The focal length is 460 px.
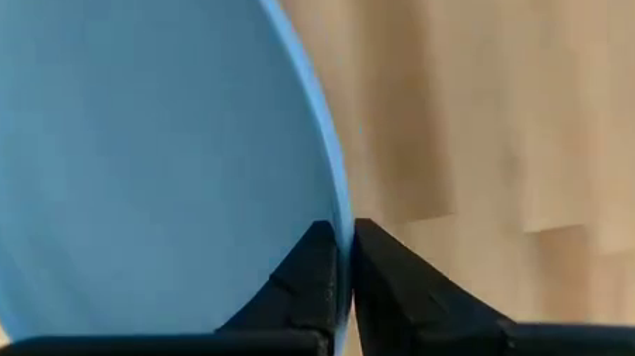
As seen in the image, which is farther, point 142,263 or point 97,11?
point 142,263

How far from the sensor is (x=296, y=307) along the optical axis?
0.065 m

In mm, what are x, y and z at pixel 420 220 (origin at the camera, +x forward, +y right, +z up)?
(280, 62, -25)

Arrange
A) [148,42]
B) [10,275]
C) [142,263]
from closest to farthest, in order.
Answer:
1. [148,42]
2. [142,263]
3. [10,275]

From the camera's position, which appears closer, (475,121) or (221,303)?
(221,303)

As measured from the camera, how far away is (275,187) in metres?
0.123

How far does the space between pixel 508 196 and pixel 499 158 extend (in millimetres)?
24

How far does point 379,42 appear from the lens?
0.263m

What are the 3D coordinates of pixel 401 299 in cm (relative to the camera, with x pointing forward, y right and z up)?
(6.9, 1.2, -1.8)

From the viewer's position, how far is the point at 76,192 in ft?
0.550

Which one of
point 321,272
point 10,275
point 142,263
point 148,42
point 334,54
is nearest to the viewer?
point 321,272

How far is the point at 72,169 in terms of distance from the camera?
0.165 m

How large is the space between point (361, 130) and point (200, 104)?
6.04 inches

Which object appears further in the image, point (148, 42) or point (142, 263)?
point (142, 263)

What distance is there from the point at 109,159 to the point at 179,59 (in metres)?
0.051

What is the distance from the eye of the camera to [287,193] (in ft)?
0.399

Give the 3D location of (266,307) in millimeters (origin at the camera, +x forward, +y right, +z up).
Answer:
(65, -7, -18)

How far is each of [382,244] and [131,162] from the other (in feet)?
0.322

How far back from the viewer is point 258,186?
127mm

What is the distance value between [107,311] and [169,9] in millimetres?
117

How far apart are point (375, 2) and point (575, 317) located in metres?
0.228

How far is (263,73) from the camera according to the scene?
0.377 ft

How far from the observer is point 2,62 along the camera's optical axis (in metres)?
0.161
